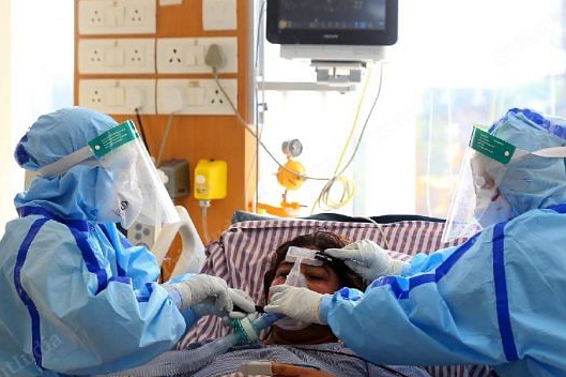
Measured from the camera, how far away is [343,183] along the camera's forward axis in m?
4.00

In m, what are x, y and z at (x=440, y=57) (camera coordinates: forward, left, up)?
(4.06, -0.64, 0.53)

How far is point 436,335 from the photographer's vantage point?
2175 millimetres

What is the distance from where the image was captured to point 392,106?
4184 millimetres

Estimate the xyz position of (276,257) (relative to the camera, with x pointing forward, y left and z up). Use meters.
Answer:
(2.85, 0.02, -0.20)

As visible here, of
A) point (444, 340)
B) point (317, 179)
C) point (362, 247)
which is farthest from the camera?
point (317, 179)

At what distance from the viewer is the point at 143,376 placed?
2529 mm

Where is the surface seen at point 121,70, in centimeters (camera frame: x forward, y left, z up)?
(403, 65, 48)

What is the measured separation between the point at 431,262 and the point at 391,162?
171 centimetres

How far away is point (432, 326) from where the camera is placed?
2169mm

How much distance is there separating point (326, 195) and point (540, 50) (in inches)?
40.8

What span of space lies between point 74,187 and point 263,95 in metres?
1.70

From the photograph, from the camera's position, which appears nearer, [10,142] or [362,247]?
[362,247]

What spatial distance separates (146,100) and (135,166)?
5.30ft

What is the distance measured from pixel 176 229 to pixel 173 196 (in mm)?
839

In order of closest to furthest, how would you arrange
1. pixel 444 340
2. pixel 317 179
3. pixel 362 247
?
pixel 444 340
pixel 362 247
pixel 317 179

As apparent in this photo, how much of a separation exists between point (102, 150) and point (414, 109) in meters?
2.07

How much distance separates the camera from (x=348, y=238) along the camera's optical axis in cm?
300

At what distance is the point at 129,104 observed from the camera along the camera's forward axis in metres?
4.01

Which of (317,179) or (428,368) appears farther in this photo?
(317,179)

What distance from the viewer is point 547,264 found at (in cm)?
213

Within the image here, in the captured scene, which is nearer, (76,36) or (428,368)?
(428,368)

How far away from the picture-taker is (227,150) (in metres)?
3.97
